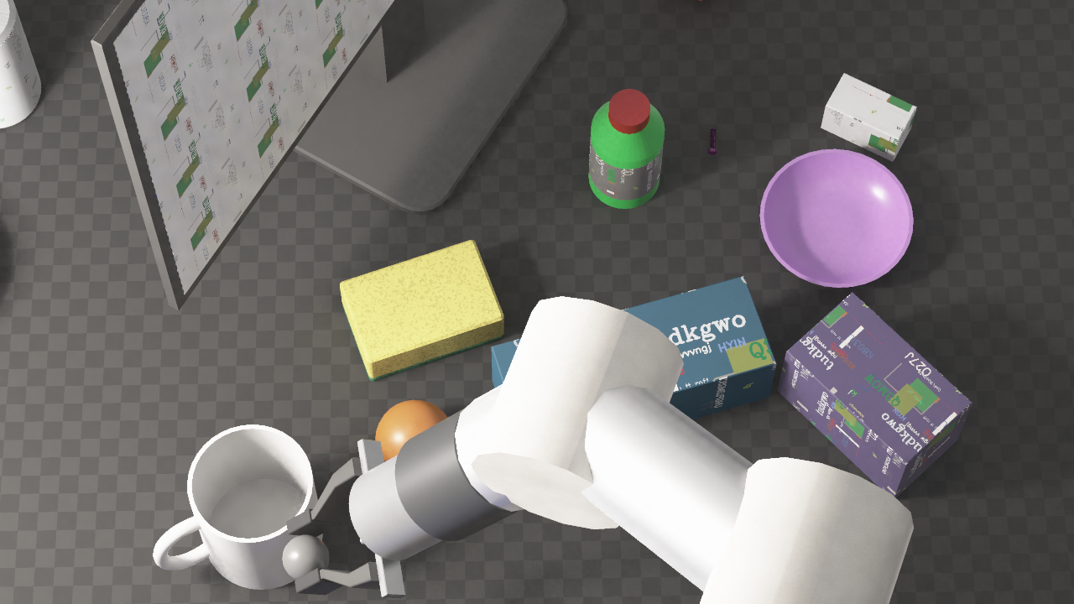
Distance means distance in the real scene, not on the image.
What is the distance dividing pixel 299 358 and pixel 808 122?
0.430 metres

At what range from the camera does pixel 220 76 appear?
172.5 centimetres

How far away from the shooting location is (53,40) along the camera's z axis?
2108 millimetres

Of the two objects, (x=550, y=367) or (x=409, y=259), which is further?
(x=409, y=259)

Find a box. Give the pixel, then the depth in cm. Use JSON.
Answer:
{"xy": [868, 117], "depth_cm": 204.2}

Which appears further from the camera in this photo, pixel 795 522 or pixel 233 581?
pixel 233 581

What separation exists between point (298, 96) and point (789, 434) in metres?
0.434

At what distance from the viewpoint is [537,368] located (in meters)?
1.581

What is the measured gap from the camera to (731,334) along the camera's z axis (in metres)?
1.939

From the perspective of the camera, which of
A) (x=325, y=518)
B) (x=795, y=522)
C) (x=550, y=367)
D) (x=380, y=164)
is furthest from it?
(x=380, y=164)

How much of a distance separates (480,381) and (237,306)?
0.623ft

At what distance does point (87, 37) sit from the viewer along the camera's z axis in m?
2.109

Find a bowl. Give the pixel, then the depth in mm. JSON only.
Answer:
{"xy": [836, 218], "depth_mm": 2045}

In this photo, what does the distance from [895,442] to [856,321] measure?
9.4 cm

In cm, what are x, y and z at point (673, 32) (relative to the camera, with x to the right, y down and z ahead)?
(10.6, -21.0, 211.3)

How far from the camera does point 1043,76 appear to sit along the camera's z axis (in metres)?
2.099

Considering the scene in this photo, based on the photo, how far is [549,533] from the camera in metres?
1.949

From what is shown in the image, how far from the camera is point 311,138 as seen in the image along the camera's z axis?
2063 millimetres

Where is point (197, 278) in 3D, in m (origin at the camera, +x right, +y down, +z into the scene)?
(-0.234, -0.017, 1.879)
